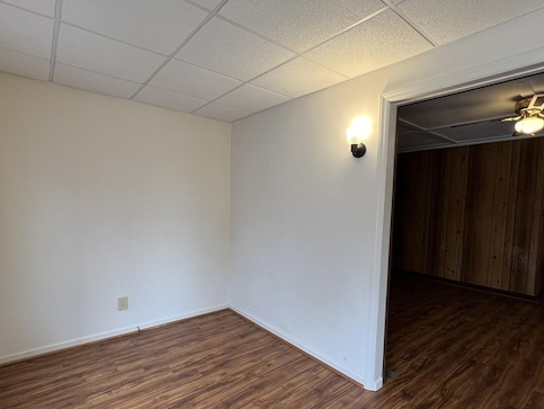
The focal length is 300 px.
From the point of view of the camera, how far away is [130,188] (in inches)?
124

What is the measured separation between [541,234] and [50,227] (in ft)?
20.3

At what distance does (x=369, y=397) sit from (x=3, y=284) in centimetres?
315

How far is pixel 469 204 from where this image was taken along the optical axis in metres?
5.13

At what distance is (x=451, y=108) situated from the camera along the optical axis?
10.7ft

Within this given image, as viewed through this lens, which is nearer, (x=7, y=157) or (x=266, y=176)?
(x=7, y=157)

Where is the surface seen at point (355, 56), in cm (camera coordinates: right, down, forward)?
(57, -100, 214)

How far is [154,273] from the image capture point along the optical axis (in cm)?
334

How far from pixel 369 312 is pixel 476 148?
419cm

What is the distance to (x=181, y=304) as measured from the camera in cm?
355

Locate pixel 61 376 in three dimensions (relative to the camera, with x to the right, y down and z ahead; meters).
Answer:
(-1.73, 1.42, 2.35)

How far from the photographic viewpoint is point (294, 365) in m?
2.63

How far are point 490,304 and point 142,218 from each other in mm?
4869

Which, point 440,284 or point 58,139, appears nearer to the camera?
point 58,139

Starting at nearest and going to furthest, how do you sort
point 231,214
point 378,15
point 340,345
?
point 378,15, point 340,345, point 231,214

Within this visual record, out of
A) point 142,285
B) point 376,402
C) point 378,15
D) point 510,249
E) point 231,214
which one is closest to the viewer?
point 378,15

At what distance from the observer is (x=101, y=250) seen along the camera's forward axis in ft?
9.80

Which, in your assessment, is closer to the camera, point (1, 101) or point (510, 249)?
point (1, 101)

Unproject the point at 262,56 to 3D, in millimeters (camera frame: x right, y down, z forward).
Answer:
(-66, -1017, 2167)

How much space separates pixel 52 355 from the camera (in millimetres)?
2657

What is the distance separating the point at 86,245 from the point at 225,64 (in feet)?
7.03

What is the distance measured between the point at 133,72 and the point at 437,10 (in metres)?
2.13

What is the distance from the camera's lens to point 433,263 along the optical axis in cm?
556
